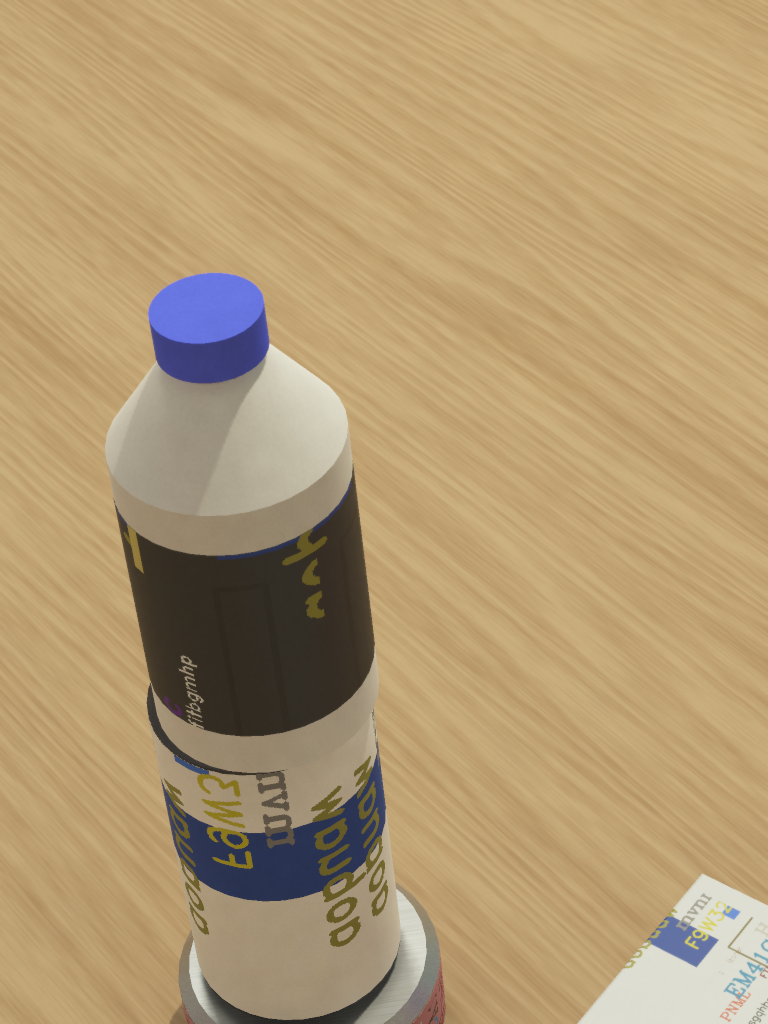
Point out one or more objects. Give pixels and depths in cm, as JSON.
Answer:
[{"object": "bottle", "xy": [242, 537], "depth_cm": 69.6}]

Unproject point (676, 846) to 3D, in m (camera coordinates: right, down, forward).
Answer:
(0.102, 0.116, 0.927)

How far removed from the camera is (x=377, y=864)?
2.671 feet

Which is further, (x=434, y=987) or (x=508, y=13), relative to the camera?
(x=508, y=13)

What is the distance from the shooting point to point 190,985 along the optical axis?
2.805ft

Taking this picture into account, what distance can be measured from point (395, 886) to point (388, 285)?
1.329 feet

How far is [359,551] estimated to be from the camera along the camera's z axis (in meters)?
0.73

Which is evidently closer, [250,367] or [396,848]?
[250,367]

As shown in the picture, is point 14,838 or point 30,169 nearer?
point 14,838

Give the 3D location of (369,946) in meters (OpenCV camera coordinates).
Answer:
(-0.004, 0.135, 0.828)

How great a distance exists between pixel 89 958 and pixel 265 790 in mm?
177

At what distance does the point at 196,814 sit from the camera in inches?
30.76

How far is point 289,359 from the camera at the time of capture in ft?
2.33

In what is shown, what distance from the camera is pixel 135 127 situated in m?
1.30

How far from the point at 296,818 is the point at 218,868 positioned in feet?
0.11

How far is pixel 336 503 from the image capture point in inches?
27.94

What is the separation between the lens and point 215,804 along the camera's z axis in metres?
0.77
